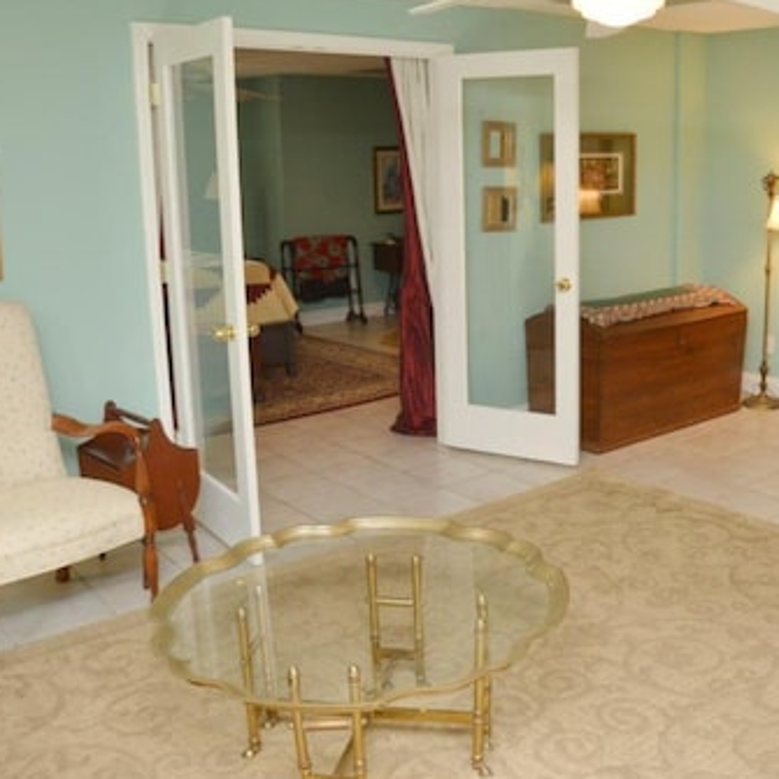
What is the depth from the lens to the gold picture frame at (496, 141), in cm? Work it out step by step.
Opposite edges: (499, 120), (499, 167)
Real size across the line of sight ~ 24.8 cm
Size in pixels = 167 - 120 = 47 px
Focal length ~ 960 px
Distance = focal length * real size / size in pixels = 960 * 24.8 / 47 = 506.6 cm
